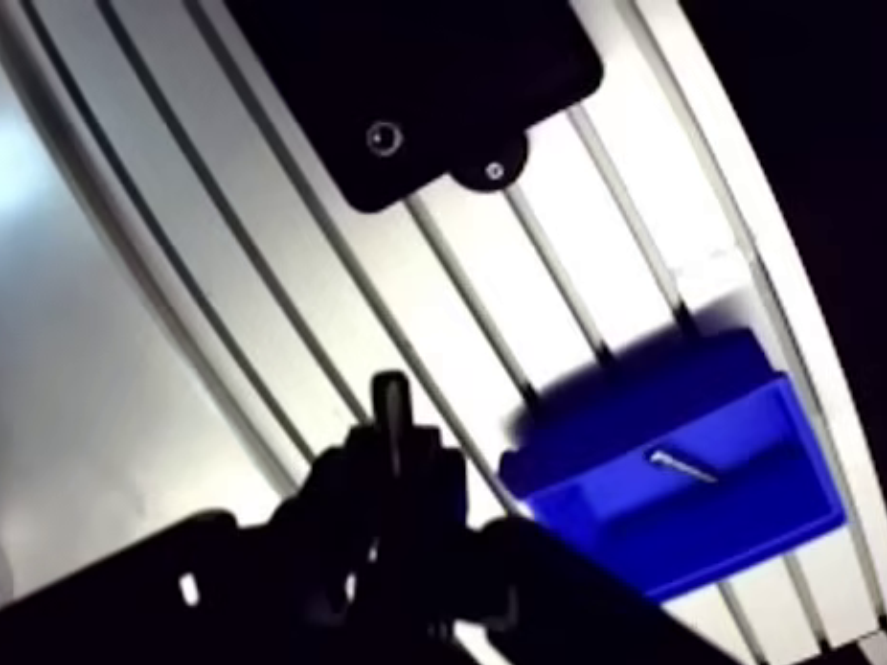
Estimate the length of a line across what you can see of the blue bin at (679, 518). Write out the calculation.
Physical span ≈ 12.5 cm
Edge pixels: (624, 378), (711, 581)
Span in the image = √((711 − 624)² + (581 − 378)²) = 221 px
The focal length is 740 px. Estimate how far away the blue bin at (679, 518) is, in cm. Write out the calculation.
Distance = focal length × physical span ÷ span in the image = 740 × 12.5 ÷ 221 = 41.9 cm
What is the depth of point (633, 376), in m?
0.419
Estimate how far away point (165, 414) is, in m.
0.448
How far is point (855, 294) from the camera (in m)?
0.988
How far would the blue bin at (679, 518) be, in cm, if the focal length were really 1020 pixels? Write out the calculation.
Distance = focal length × physical span ÷ span in the image = 1020 × 12.5 ÷ 221 = 57.7 cm
